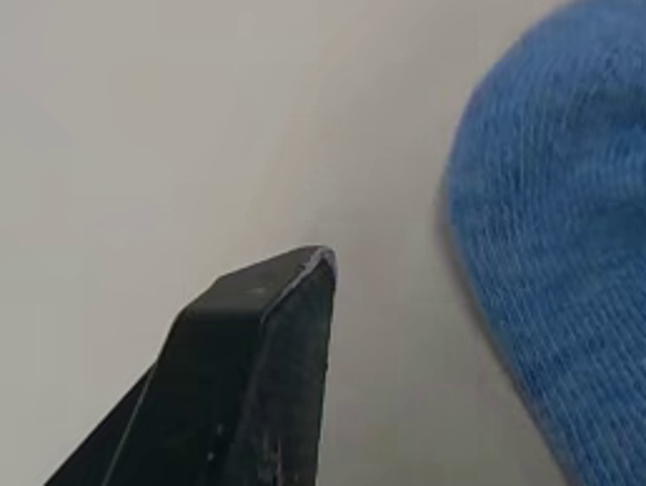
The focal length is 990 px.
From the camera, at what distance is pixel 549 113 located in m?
0.09

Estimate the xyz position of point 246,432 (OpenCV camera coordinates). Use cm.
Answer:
(-0.5, 1.3, 6.9)

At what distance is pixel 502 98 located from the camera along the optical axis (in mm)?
95

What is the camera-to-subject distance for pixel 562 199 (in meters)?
0.09

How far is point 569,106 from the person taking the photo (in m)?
0.09

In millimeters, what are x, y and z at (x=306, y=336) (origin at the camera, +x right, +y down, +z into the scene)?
(-1, 8, 87)

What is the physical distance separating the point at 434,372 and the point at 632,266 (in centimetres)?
2.4

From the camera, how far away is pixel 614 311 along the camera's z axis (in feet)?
0.30

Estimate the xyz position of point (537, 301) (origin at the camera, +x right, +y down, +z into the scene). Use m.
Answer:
(0.020, 0.006, 0.093)

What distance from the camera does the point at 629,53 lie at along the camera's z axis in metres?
0.10

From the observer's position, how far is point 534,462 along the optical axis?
0.10 meters

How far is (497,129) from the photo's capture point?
94 mm

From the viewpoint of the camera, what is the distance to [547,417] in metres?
0.09
